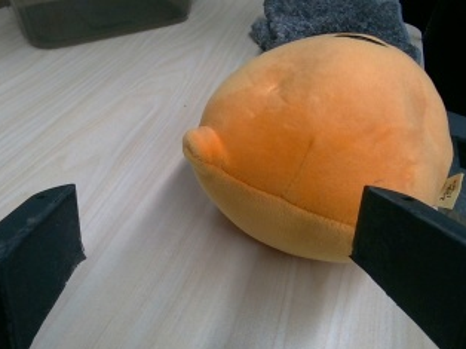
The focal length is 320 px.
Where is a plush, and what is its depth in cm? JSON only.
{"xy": [327, 149], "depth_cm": 13.3}
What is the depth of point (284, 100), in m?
0.14
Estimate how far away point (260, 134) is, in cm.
14.4
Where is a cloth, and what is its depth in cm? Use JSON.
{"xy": [327, 18], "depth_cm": 34.7}
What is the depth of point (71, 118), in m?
0.27
